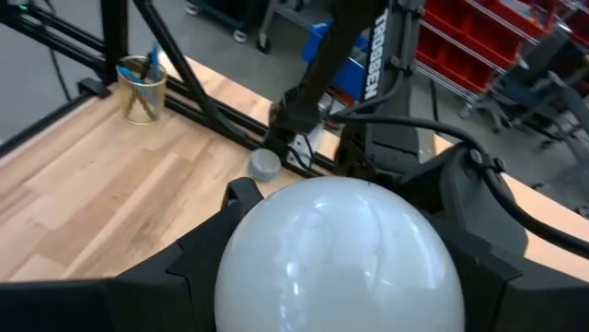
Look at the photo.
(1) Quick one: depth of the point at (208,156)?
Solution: Around 558 mm.
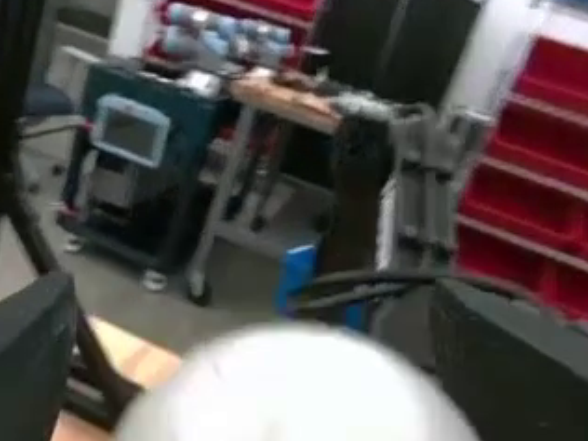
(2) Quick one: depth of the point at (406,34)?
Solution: Around 3810 mm.
